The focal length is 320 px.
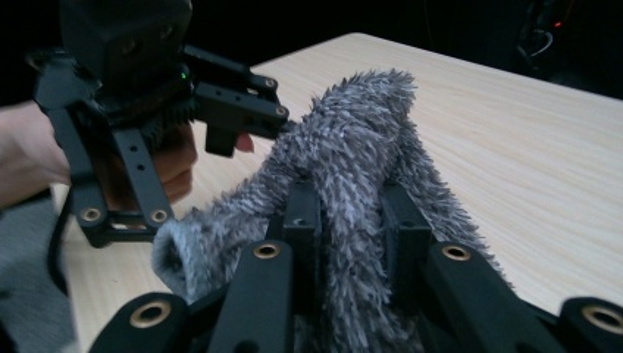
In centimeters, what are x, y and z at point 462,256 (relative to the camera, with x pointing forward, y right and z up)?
(6.7, 3.2, -1.7)

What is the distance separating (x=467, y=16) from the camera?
4.400 feet

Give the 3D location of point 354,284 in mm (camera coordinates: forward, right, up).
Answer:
(74, 10, -25)

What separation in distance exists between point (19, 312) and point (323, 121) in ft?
4.668

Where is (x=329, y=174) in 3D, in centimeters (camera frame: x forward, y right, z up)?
(8.7, 0.5, 0.1)

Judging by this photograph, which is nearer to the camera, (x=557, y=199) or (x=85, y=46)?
(x=85, y=46)

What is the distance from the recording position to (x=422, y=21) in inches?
56.19

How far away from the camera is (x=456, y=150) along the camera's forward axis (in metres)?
0.349

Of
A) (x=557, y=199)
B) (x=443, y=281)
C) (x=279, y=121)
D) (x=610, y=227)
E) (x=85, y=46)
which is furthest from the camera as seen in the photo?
(x=557, y=199)

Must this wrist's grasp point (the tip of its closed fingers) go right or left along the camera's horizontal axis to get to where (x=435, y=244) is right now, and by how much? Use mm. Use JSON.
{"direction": "right", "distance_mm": 19}

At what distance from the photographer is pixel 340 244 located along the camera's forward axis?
78 mm

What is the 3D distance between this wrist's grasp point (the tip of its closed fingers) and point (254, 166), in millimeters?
262

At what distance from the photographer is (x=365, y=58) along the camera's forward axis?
58.0 cm

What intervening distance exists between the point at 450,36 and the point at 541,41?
1.509 feet

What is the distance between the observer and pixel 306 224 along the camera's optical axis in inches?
2.88

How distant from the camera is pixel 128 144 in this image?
14.2cm

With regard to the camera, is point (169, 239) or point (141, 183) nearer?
point (169, 239)

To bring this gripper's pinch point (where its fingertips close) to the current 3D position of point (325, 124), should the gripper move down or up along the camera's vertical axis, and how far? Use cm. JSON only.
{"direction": "up", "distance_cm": 2.2}

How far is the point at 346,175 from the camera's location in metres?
0.086

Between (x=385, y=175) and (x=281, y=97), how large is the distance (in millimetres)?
421

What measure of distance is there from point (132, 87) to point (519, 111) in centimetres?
42.7

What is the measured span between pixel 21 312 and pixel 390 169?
4.683ft

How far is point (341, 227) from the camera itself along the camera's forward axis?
79mm

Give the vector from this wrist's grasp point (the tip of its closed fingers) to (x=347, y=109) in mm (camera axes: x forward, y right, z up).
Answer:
(-17, 2, 26)

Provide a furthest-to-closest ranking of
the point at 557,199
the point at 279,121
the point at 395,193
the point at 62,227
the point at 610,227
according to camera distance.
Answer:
the point at 62,227 > the point at 557,199 > the point at 610,227 > the point at 279,121 > the point at 395,193

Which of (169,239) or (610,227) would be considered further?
(610,227)
